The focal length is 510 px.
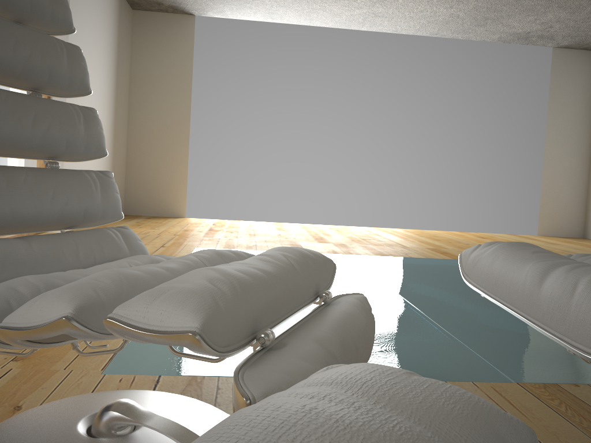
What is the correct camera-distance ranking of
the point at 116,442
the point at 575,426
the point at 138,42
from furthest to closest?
the point at 138,42
the point at 575,426
the point at 116,442

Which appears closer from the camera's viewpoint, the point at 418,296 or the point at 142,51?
the point at 418,296

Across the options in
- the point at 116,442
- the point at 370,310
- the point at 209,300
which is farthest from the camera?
the point at 370,310

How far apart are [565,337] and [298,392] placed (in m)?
0.50

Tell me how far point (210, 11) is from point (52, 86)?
524cm

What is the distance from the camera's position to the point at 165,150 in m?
6.21

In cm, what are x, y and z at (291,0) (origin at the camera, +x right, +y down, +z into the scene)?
(-4, -220, 547)

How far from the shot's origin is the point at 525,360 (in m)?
1.61

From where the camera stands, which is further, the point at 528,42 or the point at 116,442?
the point at 528,42

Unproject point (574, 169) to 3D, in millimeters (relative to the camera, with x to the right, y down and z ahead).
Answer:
(3669, -477, 6726)

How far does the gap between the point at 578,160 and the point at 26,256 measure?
7.22 m

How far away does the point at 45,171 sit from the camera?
1024 millimetres

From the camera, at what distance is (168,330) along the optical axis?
550 mm

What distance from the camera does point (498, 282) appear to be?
0.80 metres

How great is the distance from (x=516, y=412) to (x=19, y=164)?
3547 millimetres

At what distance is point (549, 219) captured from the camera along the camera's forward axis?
265 inches

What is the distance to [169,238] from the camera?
164 inches

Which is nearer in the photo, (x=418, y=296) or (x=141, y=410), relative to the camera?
(x=141, y=410)

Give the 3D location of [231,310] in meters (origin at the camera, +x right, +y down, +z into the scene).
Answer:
(-0.08, 0.12, 0.61)

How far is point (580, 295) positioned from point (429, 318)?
1550mm

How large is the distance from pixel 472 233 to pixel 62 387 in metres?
5.90

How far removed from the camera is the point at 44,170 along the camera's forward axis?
102 centimetres

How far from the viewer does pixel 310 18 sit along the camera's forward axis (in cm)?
603
